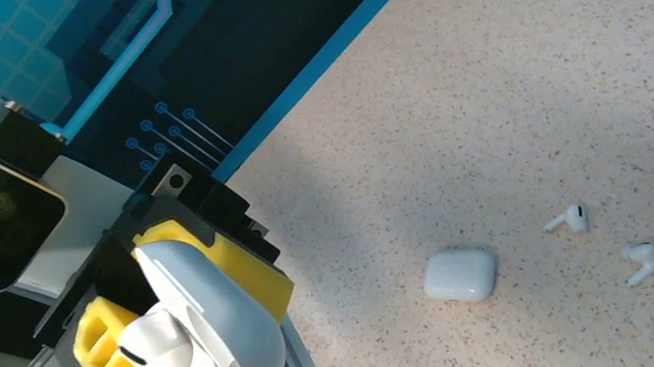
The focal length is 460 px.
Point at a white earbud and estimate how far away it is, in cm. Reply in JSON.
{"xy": [646, 253], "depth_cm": 30.6}
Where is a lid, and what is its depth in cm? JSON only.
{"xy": [232, 327], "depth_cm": 9.4}
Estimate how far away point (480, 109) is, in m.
0.472
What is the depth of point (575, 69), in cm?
42.3
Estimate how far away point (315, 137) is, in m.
0.635
